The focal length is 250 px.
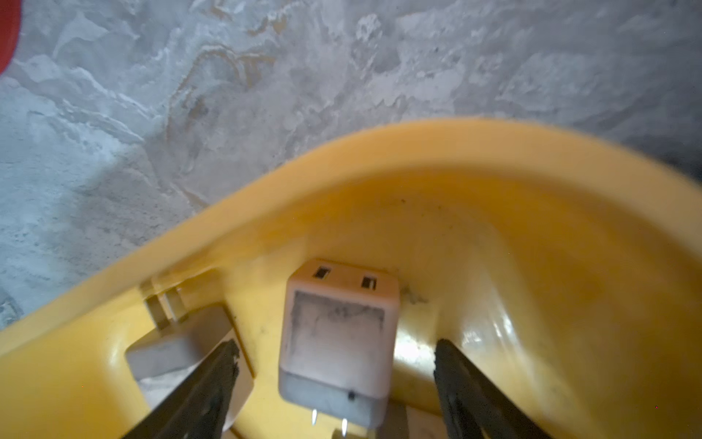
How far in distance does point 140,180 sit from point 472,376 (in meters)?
0.162

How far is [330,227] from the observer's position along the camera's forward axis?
0.331ft

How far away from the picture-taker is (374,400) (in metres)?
0.076

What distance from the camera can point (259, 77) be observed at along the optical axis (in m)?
0.101

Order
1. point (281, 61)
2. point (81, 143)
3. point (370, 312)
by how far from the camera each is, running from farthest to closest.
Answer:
1. point (81, 143)
2. point (281, 61)
3. point (370, 312)

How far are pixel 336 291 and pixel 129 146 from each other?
125mm

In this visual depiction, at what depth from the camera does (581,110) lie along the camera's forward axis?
0.260 feet

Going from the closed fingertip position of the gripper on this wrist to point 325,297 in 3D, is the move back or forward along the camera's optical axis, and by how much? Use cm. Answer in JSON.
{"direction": "back", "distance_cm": 1.8}

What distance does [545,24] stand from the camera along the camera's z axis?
0.077 meters

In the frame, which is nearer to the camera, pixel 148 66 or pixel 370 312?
pixel 370 312

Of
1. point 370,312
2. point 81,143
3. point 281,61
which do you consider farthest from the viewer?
point 81,143

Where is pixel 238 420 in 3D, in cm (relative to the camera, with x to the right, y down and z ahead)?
(-5.6, 10.3, 13.4)

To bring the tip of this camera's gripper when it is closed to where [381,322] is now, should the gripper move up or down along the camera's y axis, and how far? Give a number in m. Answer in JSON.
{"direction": "up", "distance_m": 0.021}

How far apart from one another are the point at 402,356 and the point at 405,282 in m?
0.032

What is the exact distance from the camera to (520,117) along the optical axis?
83 millimetres

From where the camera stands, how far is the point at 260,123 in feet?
0.342

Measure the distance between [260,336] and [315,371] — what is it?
51 mm

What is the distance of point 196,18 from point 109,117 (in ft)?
0.214

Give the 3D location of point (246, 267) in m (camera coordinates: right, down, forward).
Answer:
(-0.043, 0.021, 0.113)

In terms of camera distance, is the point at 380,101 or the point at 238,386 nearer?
the point at 380,101

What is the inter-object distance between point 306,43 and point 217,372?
0.373ft

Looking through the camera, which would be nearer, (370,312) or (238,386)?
(370,312)

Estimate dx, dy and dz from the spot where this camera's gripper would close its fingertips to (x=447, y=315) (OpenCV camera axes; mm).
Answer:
(42, -14, 3)

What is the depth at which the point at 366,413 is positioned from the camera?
77 millimetres

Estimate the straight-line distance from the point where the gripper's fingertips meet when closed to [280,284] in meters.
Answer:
0.039

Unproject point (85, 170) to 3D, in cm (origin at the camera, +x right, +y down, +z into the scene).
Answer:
(-13.7, -2.3, 13.1)

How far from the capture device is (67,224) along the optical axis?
0.141 meters
